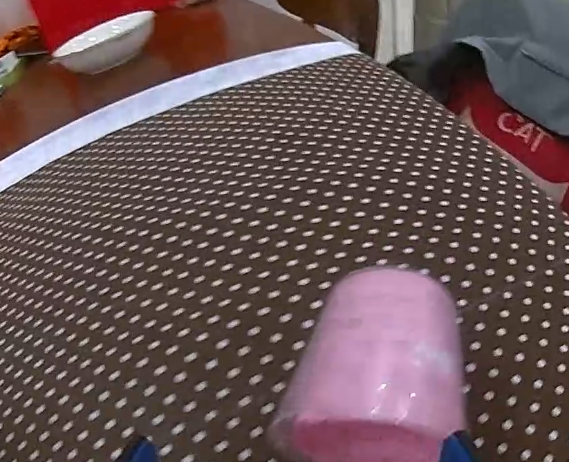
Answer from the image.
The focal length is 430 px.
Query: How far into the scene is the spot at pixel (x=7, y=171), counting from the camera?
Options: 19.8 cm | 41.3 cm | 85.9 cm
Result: 41.3 cm
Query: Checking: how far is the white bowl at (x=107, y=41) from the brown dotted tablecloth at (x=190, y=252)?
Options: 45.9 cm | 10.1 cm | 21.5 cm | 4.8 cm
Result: 45.9 cm
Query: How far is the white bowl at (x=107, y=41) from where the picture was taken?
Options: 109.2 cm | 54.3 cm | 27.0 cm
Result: 54.3 cm
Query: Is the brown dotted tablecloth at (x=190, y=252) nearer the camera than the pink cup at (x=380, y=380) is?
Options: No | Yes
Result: No
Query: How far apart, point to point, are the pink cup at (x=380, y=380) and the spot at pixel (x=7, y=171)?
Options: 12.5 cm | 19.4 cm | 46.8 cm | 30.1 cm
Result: 46.8 cm
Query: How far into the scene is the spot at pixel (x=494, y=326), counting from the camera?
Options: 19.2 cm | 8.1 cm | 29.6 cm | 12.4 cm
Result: 19.2 cm
